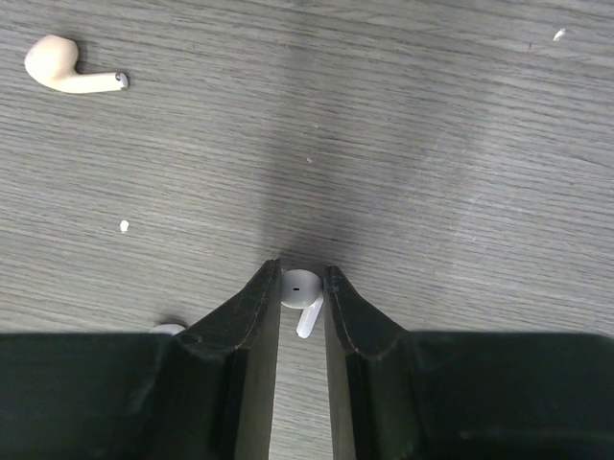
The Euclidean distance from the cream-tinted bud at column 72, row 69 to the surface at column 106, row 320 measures 0.105 m.
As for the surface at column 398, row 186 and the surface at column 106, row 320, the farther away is the surface at column 106, row 320.
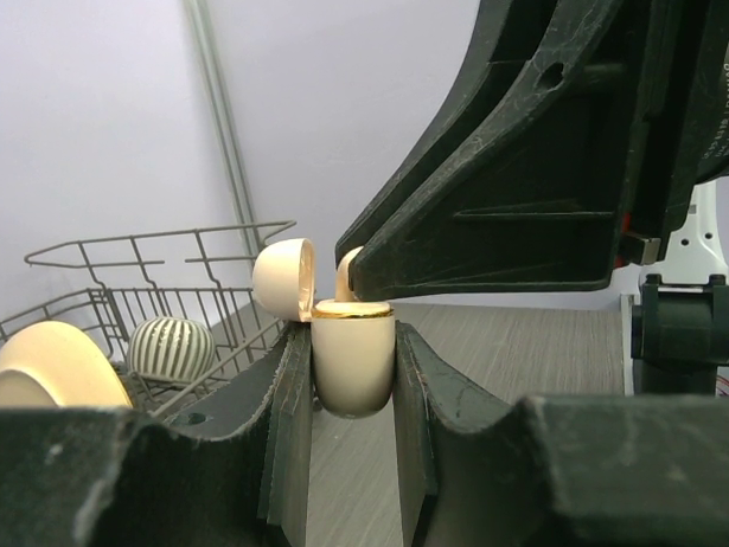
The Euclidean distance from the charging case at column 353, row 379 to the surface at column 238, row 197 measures 0.941 m.
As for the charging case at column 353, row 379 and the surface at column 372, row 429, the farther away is the surface at column 372, row 429.
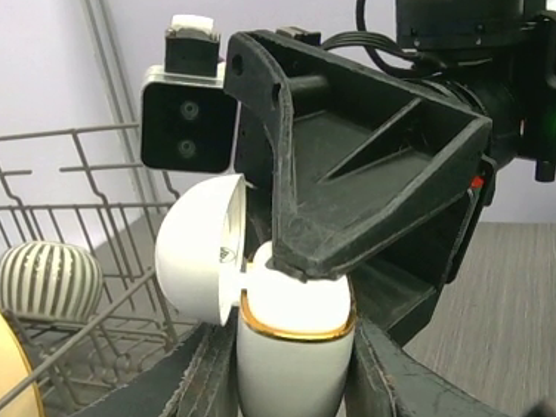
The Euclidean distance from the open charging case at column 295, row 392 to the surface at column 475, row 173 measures 0.092 m.
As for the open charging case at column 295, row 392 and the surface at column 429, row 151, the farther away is the surface at column 429, row 151.
